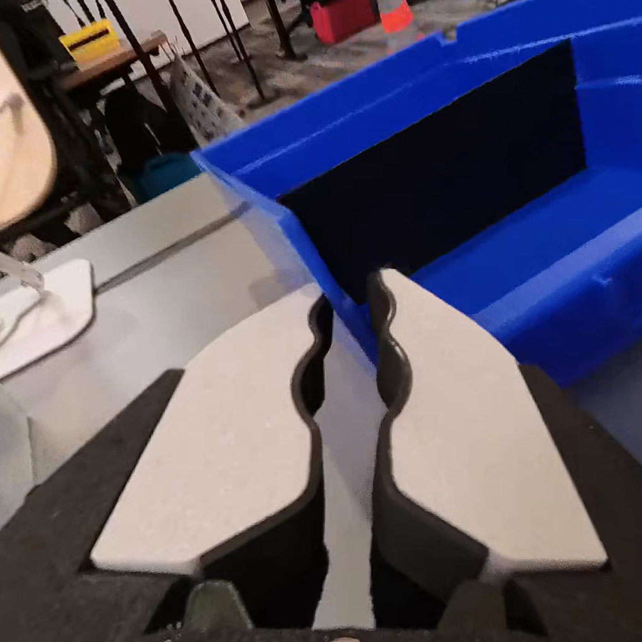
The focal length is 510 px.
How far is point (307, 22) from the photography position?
464.6cm

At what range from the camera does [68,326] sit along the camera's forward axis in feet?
1.470

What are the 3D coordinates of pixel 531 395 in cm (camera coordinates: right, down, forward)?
(3.7, 1.3, 8.6)

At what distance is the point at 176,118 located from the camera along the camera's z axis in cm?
220.2

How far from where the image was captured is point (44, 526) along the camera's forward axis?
69 millimetres

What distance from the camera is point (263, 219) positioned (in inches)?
6.70

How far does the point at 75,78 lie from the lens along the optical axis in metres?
1.918

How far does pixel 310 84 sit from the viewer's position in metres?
3.423

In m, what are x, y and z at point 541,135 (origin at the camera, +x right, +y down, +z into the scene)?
(0.123, -0.103, 0.270)

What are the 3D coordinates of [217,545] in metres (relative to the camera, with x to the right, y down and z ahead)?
(-0.013, 0.029, 0.065)

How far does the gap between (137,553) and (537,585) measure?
49mm

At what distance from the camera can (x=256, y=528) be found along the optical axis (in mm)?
67

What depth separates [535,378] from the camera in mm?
89
